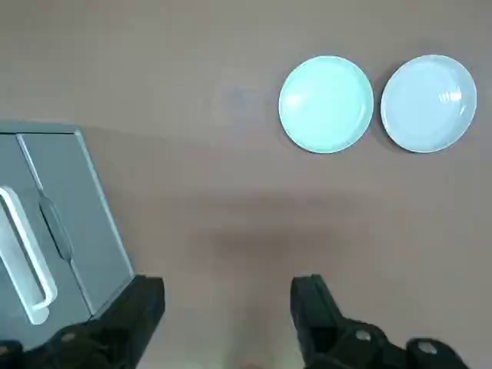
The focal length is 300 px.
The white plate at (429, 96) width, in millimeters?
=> 183
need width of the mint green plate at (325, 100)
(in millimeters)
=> 182
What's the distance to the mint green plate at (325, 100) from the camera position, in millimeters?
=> 590
